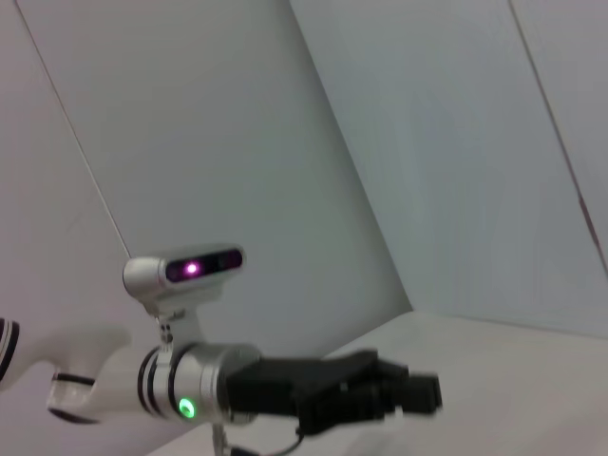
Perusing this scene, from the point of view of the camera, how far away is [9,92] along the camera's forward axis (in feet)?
2.411

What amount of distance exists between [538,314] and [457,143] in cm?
22.5

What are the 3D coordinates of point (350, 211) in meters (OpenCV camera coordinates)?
(0.063, -0.030, 0.910)

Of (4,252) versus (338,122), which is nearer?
(4,252)

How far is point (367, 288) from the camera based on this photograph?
92.5cm

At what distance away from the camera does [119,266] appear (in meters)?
0.779

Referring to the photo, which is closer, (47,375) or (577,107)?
(577,107)

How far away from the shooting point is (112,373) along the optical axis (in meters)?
0.479

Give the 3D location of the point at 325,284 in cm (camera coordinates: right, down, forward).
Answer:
(2.4, 8.5, 89.7)

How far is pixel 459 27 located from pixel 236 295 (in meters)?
0.468

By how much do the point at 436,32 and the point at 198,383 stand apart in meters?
0.463

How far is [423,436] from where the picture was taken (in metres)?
0.562

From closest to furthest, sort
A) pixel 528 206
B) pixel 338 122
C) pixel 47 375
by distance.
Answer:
1. pixel 528 206
2. pixel 47 375
3. pixel 338 122

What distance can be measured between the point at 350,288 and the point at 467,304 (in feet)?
0.632

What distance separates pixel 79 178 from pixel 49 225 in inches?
2.82

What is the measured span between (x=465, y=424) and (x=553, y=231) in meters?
0.225

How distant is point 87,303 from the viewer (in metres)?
0.764

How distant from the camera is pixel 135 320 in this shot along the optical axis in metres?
0.787

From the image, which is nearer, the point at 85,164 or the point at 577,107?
the point at 577,107

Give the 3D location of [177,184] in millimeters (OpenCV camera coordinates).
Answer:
(-187, -64, 810)

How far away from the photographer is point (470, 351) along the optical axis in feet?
2.340

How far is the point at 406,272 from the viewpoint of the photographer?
0.906 meters

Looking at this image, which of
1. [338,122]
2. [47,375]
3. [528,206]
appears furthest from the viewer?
[338,122]
